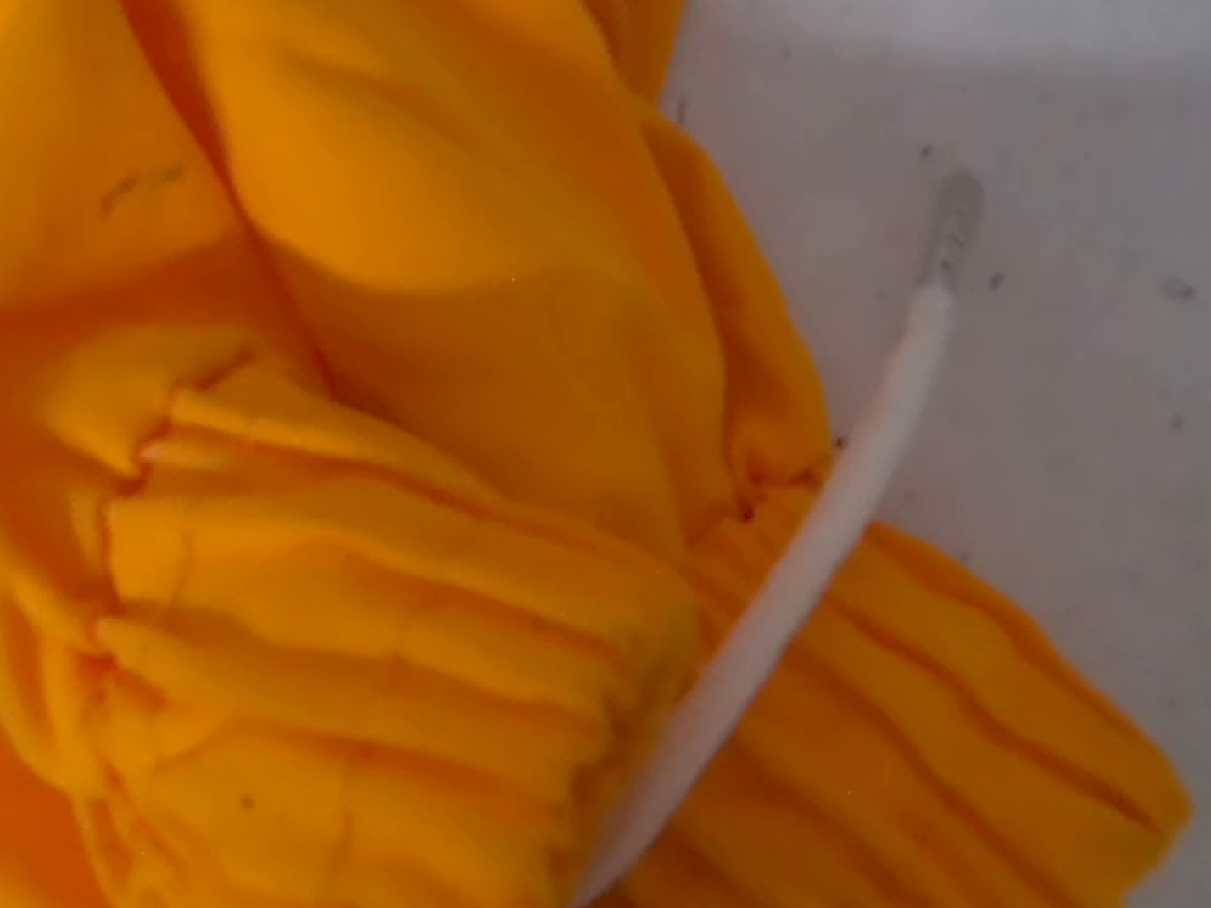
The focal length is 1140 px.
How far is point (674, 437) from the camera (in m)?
0.107
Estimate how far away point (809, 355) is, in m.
0.114
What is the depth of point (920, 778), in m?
0.103
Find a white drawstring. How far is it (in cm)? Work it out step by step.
Location: (789, 598)
Edge pixels: (647, 848), (981, 208)
Apparent span = √((981 - 647)² + (848 - 208)²) = 722 px
True span ≈ 6.5 cm
Distance = focal length × true span / apparent span = 1140 × 6.5 / 722 = 10.3 cm
